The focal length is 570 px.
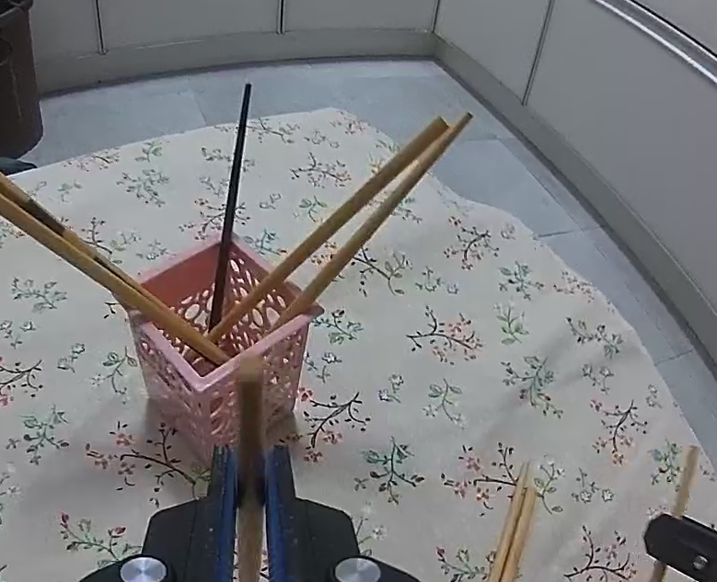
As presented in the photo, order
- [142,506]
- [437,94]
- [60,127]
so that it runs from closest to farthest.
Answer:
[142,506]
[60,127]
[437,94]

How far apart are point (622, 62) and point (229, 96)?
788mm

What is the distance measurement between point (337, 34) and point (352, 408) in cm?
114.2

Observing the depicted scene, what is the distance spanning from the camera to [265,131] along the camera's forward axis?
0.547 metres

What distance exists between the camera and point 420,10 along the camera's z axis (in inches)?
50.97

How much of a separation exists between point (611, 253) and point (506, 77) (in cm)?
45.2

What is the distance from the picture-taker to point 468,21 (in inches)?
47.75

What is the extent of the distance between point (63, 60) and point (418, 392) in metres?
1.090

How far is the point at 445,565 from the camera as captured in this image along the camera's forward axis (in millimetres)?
295

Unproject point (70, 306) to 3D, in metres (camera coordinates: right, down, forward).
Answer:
(-0.205, 0.010, 0.369)

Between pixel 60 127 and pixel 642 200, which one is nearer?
pixel 642 200

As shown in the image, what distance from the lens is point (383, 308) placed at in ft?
1.387

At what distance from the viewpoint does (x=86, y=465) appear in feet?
0.974

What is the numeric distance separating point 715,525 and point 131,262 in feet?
1.595

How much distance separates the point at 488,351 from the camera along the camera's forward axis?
1.340ft

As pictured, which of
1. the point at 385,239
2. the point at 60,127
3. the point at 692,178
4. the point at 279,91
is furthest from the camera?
the point at 279,91

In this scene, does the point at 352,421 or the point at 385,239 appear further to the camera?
the point at 385,239

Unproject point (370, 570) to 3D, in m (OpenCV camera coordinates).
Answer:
(0.003, 0.041, 0.077)

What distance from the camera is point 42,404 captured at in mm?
319

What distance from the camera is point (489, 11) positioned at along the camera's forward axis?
1131mm

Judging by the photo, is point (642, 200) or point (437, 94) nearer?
point (642, 200)

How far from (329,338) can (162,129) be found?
80.7cm

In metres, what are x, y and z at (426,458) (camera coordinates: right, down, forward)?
(0.044, 0.102, 0.340)
